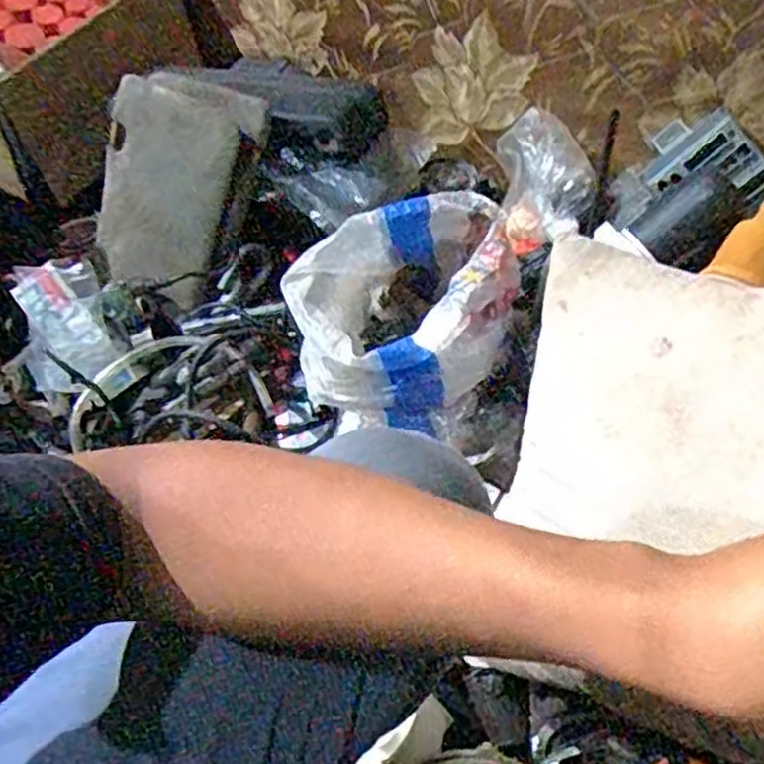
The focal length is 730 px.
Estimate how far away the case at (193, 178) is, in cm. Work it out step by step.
Edge pixels: (161, 71), (161, 282)
Real size ~ 23.5 cm
Size in the image = 282 - 71 = 211 px
Depth = focal length * real size / size in the image = 730 * 23.5 / 211 = 81.3 cm
